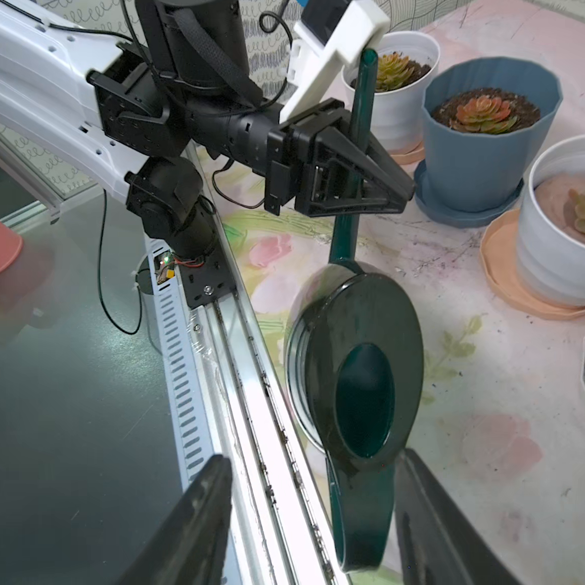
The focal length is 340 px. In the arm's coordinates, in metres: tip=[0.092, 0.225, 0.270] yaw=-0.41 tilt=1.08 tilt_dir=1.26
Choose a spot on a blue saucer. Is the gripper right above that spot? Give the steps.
Blue saucer: pixel (436, 211)
Going straight down, the gripper lands at: (353, 499)
Offset right in the image ≈ 0.119 m
Offset up in the image ≈ 0.307 m
Image right, in the arm's axes = (cos(yaw), sin(yaw)) = (cos(-0.41), sin(-0.41)) = (0.917, -0.399)
Image up, in the arm's axes = (-sin(yaw), cos(yaw)) = (0.399, 0.917)
Move = offset right · image right + offset up · image up = 0.119 · (0.917, -0.399) + 0.307 · (0.399, 0.917) = (0.232, 0.234) m
Goal = tip + move = (0.092, 0.225) + (0.232, 0.234) = (0.324, 0.459) m
Length of the move = √(0.232² + 0.234²) = 0.330 m
Lined up (within 0.02 m)? 0.330 ≥ 0.02, so no
